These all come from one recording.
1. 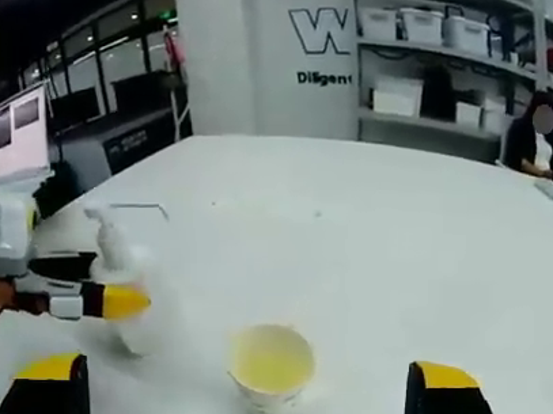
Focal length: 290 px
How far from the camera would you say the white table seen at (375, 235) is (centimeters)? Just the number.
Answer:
50.9
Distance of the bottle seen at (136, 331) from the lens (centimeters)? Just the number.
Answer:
26.3
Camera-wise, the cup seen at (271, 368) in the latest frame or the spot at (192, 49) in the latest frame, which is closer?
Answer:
cup seen at (271, 368) in the latest frame
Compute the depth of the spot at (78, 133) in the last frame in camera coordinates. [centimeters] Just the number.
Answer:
221.4
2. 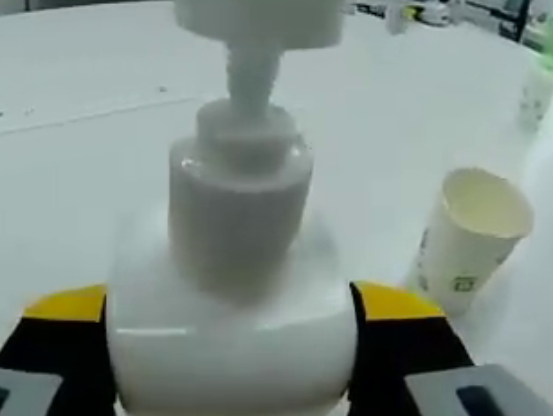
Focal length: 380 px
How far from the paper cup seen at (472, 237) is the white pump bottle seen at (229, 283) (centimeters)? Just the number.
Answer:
15.9
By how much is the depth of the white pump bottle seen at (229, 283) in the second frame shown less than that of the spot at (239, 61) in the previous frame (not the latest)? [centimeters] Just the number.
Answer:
239.8
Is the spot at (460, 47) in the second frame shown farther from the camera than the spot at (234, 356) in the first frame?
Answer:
yes
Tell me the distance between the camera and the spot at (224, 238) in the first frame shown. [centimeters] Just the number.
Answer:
51.7
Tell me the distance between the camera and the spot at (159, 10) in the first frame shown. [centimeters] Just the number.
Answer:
288.9
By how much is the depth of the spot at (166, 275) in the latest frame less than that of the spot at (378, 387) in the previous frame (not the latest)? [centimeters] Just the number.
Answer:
16.5
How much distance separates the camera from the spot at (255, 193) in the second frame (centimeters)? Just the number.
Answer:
7.1
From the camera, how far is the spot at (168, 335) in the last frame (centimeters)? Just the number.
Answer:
8.0
